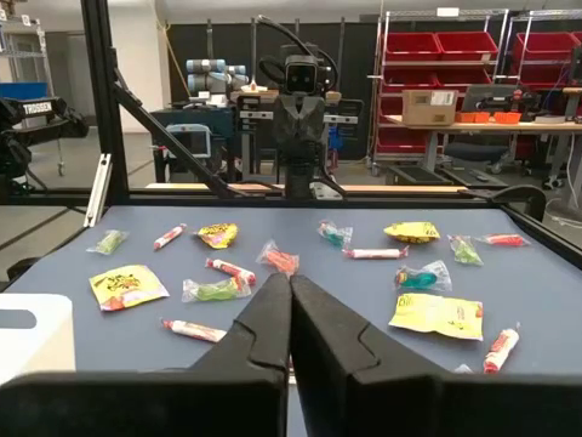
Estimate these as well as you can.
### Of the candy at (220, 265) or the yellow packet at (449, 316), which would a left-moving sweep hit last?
The candy

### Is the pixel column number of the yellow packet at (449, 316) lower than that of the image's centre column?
No

